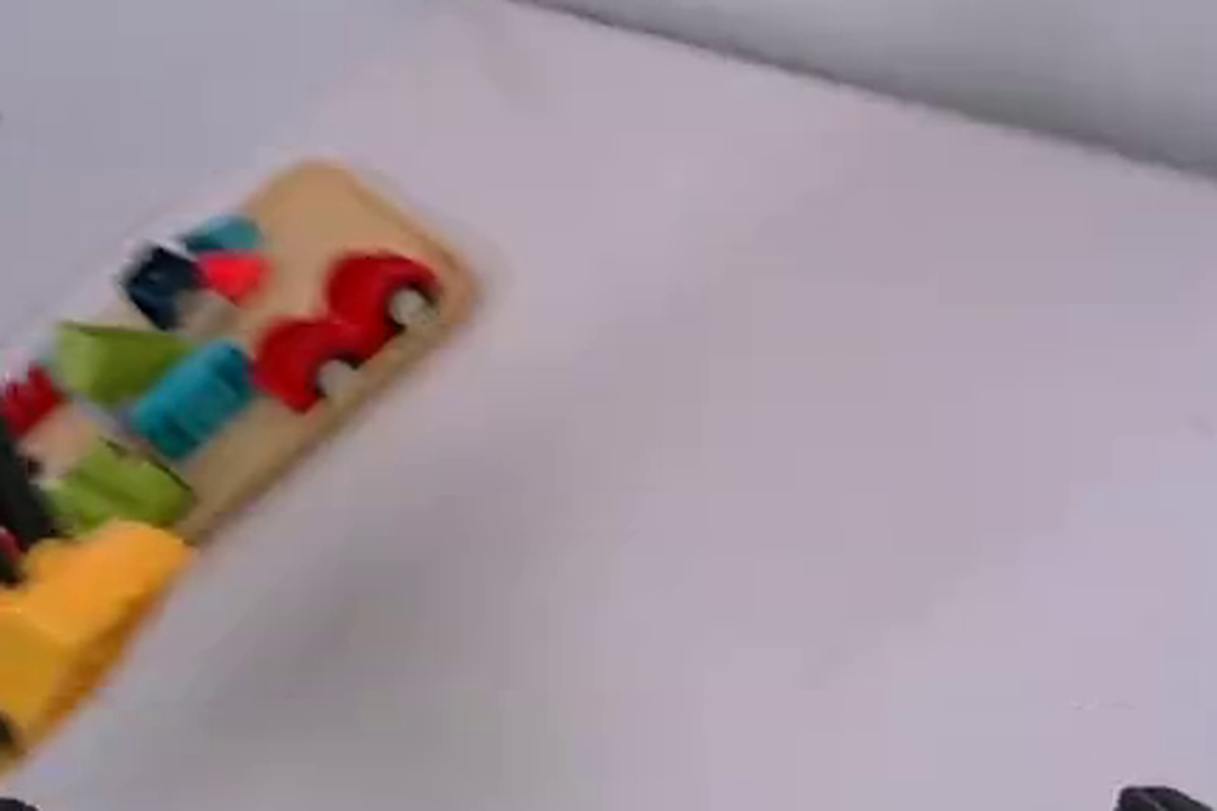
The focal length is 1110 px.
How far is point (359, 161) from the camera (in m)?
0.71
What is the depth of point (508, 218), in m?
0.57
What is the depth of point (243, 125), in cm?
82.3
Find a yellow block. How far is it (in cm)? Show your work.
Pixel: (35, 649)
Edges: (15, 586), (105, 675)
Size in pixels = sqrt((105 - 15)^2 + (675 - 586)^2) = 127 px
True size ≈ 2.3 cm
Depth = focal length * true size / size in pixels = 1110 * 2.3 / 127 = 20.1 cm
